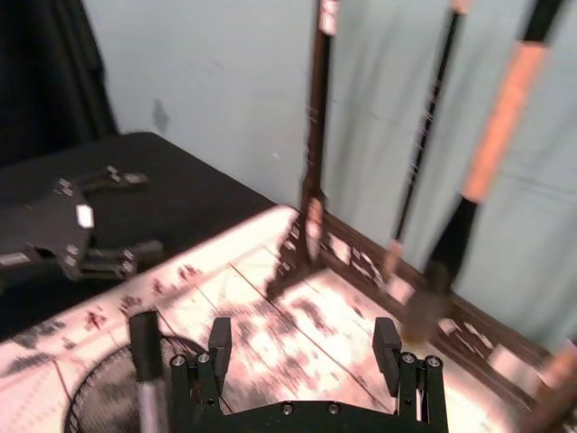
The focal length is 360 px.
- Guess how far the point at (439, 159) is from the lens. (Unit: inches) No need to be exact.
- ~14 inches
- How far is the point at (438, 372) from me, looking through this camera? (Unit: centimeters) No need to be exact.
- ~13 centimeters
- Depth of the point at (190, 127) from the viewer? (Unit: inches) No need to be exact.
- ~29 inches
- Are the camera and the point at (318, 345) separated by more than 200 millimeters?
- yes
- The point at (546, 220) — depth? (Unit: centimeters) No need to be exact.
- ~30 centimeters
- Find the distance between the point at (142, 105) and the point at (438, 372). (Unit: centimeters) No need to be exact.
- ~90 centimeters
